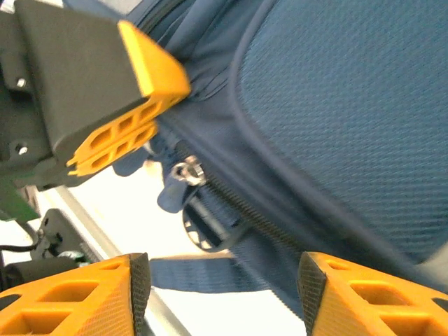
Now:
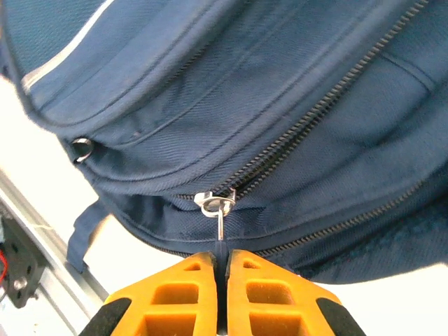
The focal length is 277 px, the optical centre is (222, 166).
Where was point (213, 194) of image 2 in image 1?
moved
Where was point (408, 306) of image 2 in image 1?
out of view
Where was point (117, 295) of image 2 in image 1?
on the gripper
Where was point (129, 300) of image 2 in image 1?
on the gripper
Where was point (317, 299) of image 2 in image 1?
on the gripper
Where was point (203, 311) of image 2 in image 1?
on the gripper
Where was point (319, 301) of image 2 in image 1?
on the gripper
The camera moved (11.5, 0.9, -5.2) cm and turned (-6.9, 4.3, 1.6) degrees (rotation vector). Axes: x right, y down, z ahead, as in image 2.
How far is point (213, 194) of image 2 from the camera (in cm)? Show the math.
Same point in image 1: it moved, so can't triangulate
Estimated depth ≈ 10.1 cm
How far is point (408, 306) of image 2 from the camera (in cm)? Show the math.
Same point in image 1: out of view, so can't triangulate
Estimated depth ≈ 14.9 cm
